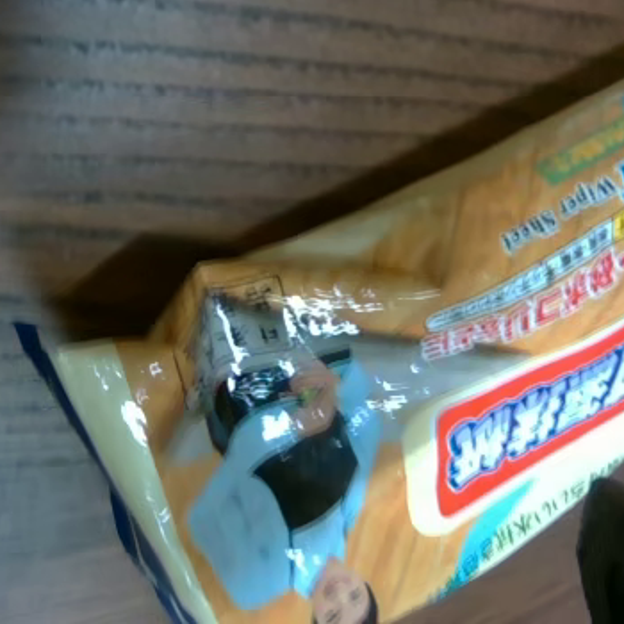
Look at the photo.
Gripper-to-snack packet at (x=389, y=382) alignment offset, please.
[A] 22mm left; 15mm up
[B] 22mm right; 15mm up
-> [B]
What is the forward (approach-axis) distance from the jaw tips to the snack packet at (x=389, y=382)? Roughly is fine.
-> 14mm.
